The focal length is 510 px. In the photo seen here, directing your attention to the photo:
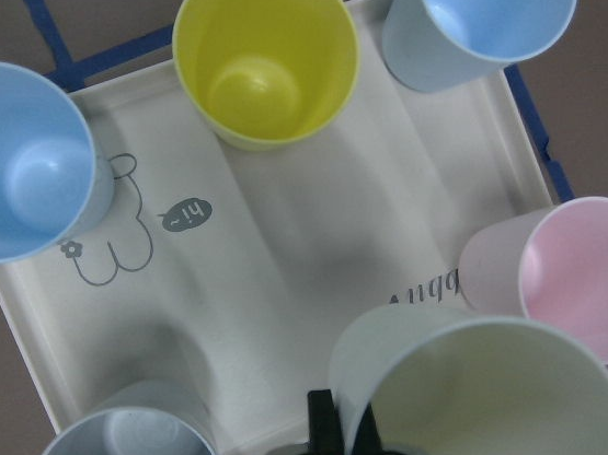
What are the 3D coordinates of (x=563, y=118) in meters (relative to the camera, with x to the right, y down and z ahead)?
(0.160, -0.067, 0.317)

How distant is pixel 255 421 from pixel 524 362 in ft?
0.534

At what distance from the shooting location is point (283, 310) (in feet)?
0.952

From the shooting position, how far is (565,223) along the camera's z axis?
25.9cm

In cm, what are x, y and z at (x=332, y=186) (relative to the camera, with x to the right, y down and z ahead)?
(1.6, -2.4, 29.4)

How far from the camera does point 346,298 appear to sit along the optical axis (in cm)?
29.5

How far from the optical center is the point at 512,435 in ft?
0.613

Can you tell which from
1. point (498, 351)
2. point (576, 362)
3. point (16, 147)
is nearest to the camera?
point (576, 362)

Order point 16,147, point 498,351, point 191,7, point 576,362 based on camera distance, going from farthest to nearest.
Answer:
point 16,147 → point 191,7 → point 498,351 → point 576,362

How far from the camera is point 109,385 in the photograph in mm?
277

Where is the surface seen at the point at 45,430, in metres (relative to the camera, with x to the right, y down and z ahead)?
(-0.138, 0.108, 0.270)

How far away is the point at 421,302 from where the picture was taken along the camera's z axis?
301mm

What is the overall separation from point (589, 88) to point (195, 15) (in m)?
0.245

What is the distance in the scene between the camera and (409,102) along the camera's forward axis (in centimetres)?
30.0

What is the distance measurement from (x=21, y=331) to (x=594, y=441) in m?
0.259

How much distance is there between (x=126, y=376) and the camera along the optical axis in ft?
0.913

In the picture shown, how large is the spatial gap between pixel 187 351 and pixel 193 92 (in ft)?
0.465

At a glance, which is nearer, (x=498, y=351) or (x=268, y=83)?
(x=498, y=351)

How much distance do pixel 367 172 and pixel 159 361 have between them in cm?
15.8

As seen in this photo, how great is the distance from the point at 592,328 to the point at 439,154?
4.89 inches

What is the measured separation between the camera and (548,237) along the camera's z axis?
28.3 cm

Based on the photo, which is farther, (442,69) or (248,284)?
(248,284)

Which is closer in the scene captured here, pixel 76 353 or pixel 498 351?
pixel 498 351
